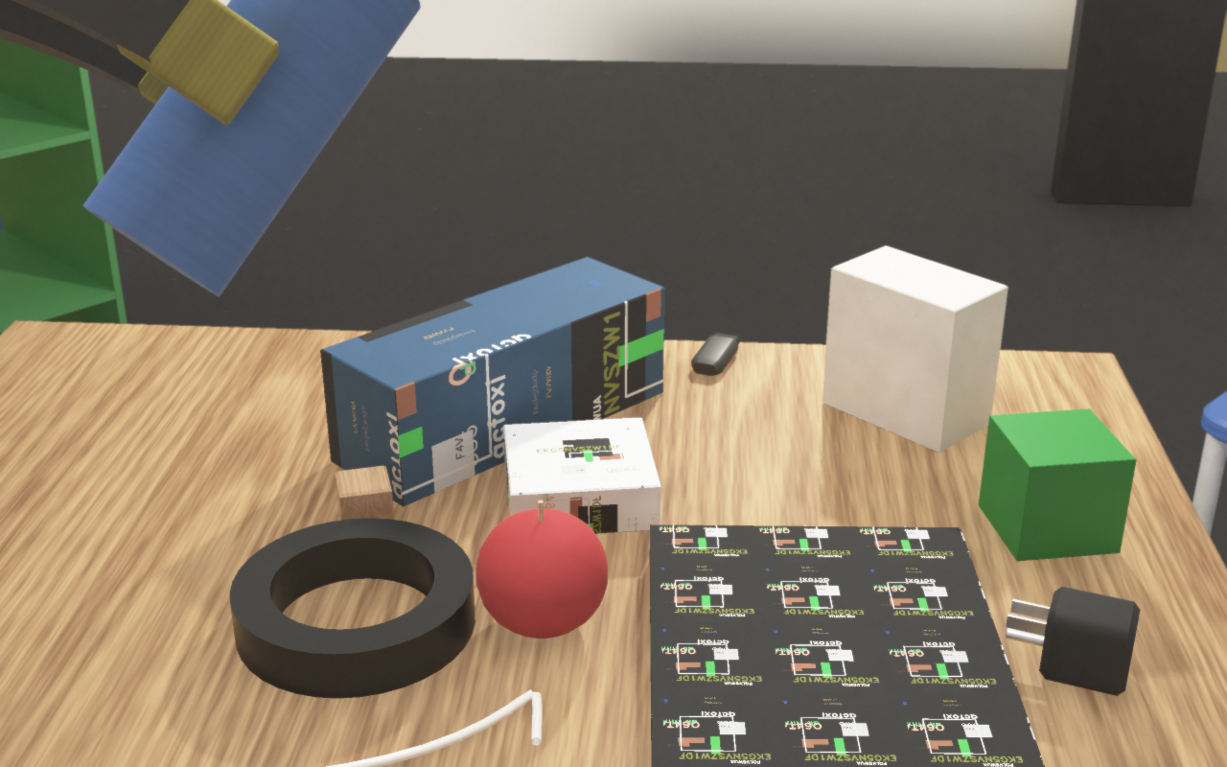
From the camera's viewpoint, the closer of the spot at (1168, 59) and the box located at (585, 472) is the box located at (585, 472).
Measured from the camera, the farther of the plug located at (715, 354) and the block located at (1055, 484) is the plug.
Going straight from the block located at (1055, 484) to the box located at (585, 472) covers 238 millimeters.
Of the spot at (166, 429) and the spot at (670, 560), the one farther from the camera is the spot at (166, 429).
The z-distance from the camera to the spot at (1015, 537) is 765 millimeters.
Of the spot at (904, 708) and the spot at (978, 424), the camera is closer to the spot at (904, 708).
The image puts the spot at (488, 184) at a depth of 4052 millimeters.
